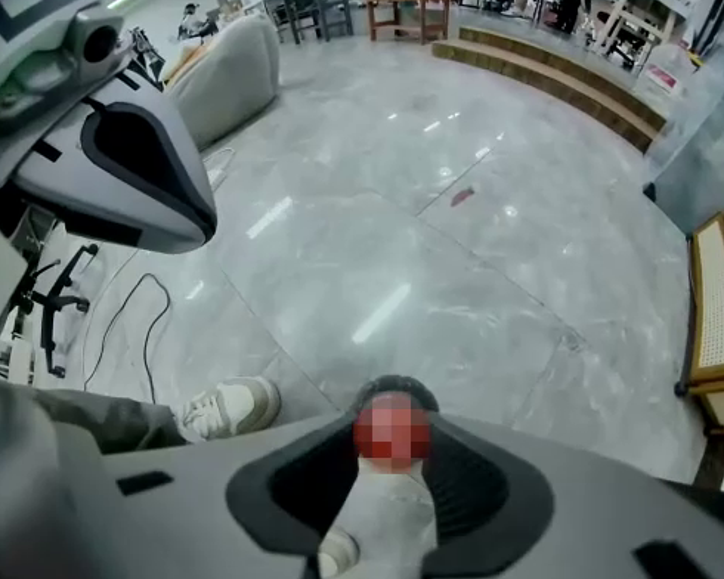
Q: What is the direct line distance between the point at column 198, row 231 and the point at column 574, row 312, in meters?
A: 0.596 metres
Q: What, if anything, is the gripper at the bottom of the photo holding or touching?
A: Unclear; a red pixelated patch obscures it
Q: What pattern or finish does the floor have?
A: Glossy, with faint marbling
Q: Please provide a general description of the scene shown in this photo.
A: The photo is a wide-angle view of an indoor room with a large open floor, seen from above a gripper. Furniture and a low wooden step line the far side, while a grey and black device, a dark cable and a person's shoe appear on the left.
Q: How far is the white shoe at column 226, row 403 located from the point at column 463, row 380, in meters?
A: 0.420 metres
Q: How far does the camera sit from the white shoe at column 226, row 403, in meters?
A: 0.338 metres
